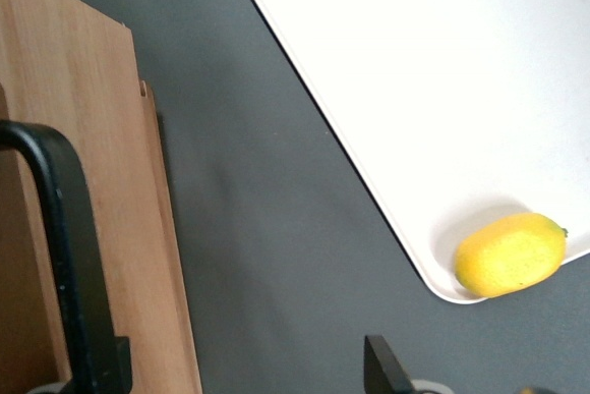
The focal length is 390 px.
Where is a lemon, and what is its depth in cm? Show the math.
Location: (514, 252)
Edge pixels: (499, 220), (522, 288)
Apparent size = sqrt((522 - 499)**2 + (288 - 220)**2) = 72 px
Physical size ~ 5.4 cm
Depth = focal length * physical size / apparent size = 390 * 5.4 / 72 = 29.2 cm
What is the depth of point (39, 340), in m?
0.133
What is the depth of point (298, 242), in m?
0.378
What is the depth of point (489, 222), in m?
0.330
